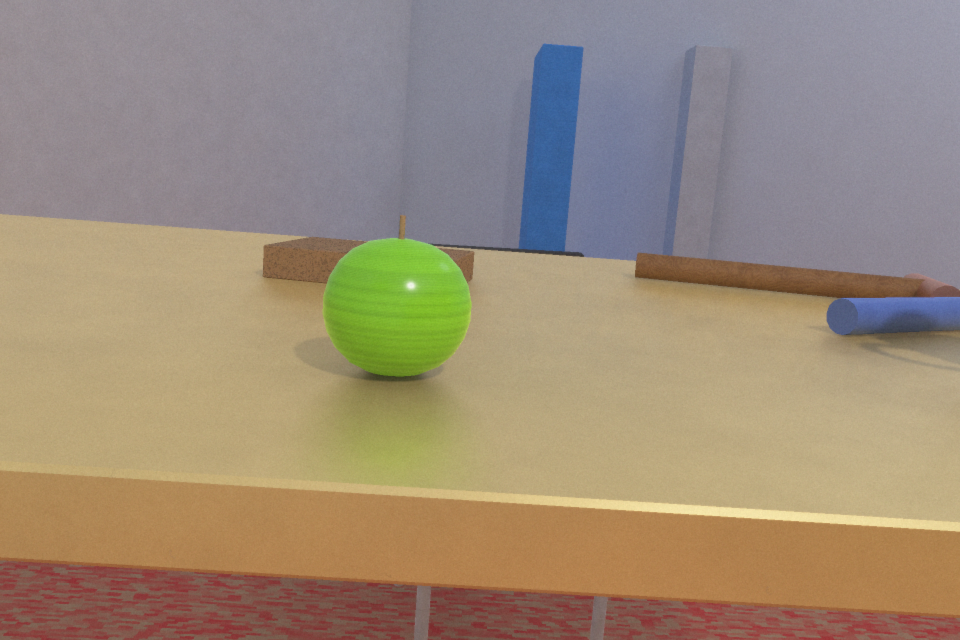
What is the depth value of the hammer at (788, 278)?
around 0.78 metres
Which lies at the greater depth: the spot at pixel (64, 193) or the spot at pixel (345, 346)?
the spot at pixel (64, 193)
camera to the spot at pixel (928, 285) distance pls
around 0.74 metres
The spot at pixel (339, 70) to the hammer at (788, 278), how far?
around 3.47 metres
